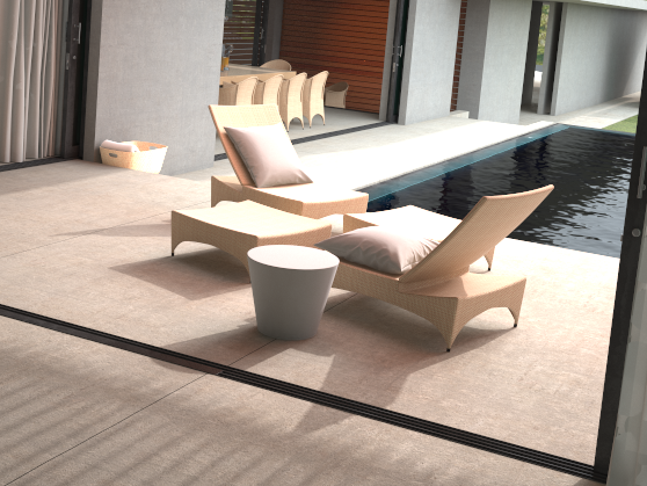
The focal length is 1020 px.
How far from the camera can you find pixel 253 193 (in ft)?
24.7

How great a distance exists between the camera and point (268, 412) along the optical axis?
4.32 m

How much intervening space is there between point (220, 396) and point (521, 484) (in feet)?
4.26

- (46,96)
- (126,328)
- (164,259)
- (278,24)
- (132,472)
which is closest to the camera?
(132,472)

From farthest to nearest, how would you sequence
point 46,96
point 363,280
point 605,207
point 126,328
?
point 605,207
point 46,96
point 363,280
point 126,328

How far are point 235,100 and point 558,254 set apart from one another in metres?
6.68

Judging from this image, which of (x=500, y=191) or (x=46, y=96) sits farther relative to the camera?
(x=500, y=191)

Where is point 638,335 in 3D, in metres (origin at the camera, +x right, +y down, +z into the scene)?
(1.08, 0.31, 3.62)

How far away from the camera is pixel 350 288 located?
5.66 meters

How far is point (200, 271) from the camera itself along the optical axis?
20.7ft

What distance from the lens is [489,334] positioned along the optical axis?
5.64 metres

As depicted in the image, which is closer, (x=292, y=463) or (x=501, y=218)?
(x=292, y=463)

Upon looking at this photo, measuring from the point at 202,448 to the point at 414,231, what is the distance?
3.03 meters

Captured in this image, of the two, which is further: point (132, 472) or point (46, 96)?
point (46, 96)

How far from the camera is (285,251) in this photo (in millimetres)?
5410

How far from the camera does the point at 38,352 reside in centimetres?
473

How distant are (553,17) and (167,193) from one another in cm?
2032

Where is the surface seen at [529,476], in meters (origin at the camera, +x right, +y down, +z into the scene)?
(0.77, 0.86, 3.98)

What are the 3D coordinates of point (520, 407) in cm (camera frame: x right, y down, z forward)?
(87, 72, 468)

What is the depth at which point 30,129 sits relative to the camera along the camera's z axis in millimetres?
9267

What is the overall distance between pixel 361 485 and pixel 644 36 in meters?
38.0

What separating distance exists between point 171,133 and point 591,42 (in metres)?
22.0

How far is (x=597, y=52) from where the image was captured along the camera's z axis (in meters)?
30.9
